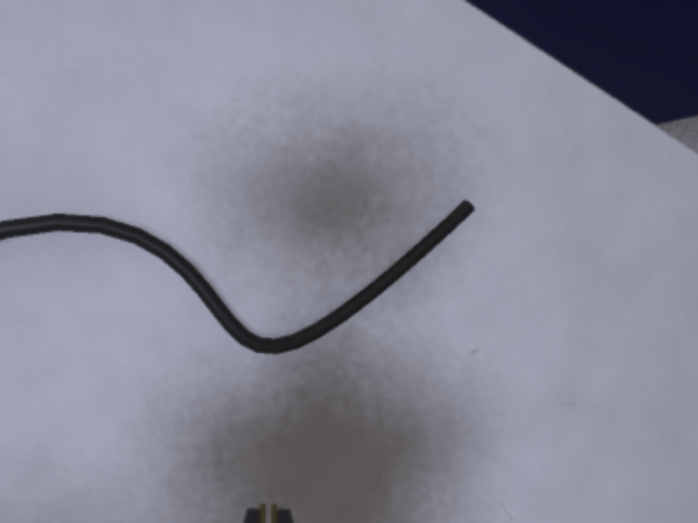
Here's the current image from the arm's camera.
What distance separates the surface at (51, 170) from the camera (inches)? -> 9.7 inches
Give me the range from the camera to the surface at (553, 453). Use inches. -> 13.2 inches
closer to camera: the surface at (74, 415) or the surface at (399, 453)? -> the surface at (74, 415)
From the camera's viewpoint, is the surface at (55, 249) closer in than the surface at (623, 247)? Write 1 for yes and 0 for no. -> 1
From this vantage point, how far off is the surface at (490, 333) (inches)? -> 12.6 inches
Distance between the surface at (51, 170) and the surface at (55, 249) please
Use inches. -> 1.1 inches
